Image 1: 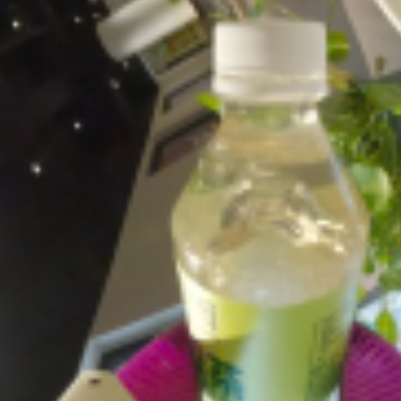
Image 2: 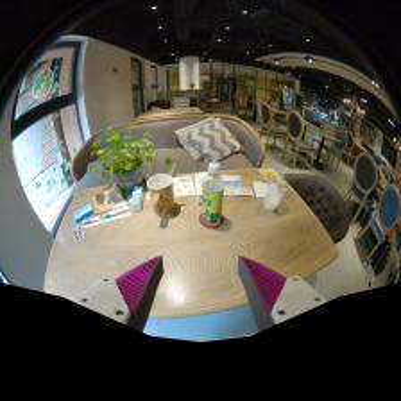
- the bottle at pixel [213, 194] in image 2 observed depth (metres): 0.44
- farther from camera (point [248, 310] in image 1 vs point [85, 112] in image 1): point [85, 112] in image 1
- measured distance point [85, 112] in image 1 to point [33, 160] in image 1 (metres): 1.37
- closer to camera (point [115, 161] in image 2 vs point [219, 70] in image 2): point [115, 161] in image 2
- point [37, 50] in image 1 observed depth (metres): 4.03
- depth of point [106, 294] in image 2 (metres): 0.07
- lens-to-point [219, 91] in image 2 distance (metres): 5.02
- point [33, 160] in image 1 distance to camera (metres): 3.35
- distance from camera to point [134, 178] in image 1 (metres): 4.22
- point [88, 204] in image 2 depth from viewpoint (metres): 0.56
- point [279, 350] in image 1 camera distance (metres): 0.10
